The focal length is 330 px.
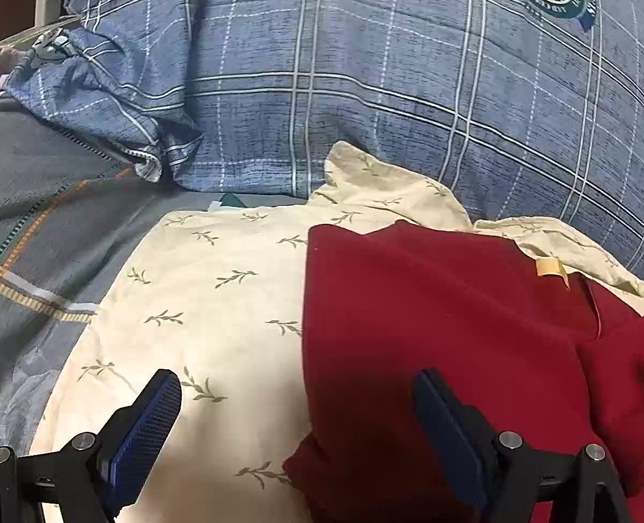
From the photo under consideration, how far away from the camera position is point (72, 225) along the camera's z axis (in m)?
0.19

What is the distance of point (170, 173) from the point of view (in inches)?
11.42

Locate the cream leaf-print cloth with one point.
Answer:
[206,302]

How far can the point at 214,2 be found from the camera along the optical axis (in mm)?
236

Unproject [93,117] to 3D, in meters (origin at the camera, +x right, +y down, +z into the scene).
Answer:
(-0.187, -0.125, 0.210)

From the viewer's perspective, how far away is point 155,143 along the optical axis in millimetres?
250

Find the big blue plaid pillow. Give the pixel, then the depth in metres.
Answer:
(373, 54), 0.244 metres

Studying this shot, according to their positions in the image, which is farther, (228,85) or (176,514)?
(228,85)

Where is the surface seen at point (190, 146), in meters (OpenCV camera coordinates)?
(-0.123, -0.112, 0.287)

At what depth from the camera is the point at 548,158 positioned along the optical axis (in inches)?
10.19

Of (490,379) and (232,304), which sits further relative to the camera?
(232,304)

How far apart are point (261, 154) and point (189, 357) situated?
0.695 feet

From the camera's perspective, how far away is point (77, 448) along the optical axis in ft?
0.18

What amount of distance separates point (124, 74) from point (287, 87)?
0.495 ft

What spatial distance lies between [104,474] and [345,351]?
109mm

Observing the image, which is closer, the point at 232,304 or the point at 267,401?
the point at 267,401

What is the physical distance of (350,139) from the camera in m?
0.28

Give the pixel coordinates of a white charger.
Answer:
(47, 2)

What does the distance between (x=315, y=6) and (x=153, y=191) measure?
225 millimetres

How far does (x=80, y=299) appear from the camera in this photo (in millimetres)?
182
